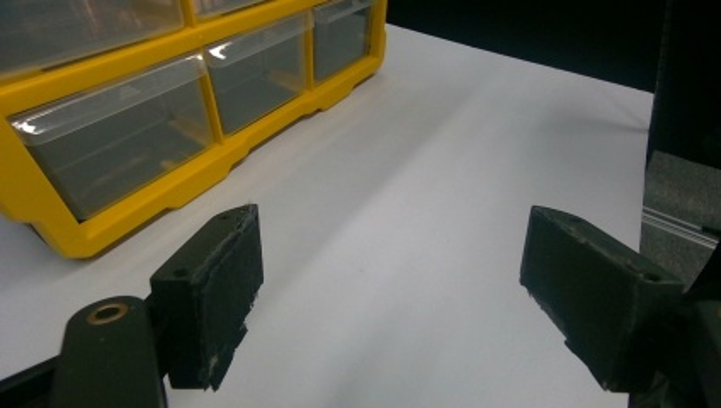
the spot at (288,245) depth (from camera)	10.9 inches
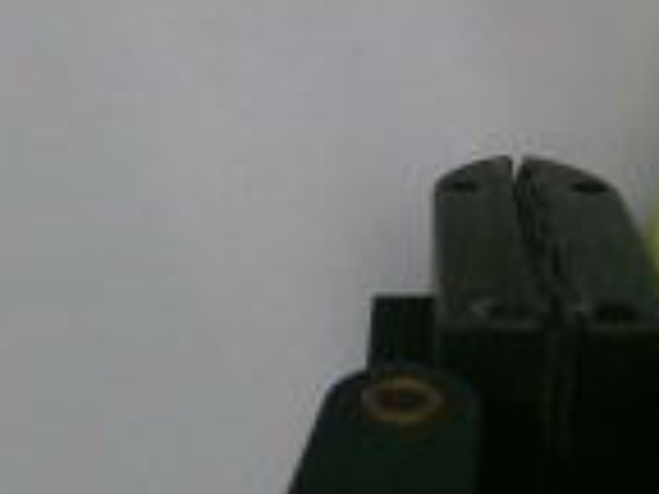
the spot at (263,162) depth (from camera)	4.8 inches
